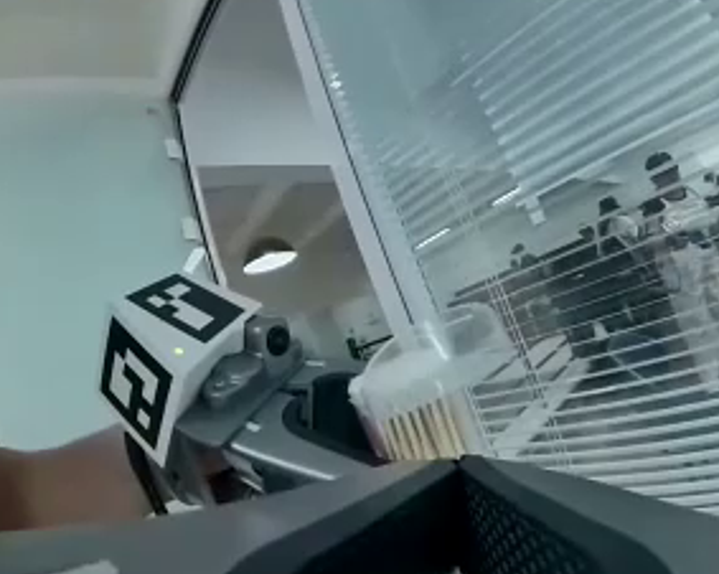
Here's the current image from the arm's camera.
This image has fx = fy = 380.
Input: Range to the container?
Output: The depth is 6.7 inches.
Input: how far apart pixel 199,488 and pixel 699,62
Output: It's about 21.4 inches.
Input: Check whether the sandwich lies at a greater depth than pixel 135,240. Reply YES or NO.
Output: I can't tell, because I don't see any sandwich.
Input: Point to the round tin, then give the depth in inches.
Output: I can't find the round tin in this picture.
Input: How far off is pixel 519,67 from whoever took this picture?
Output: Close to 16.0 inches.
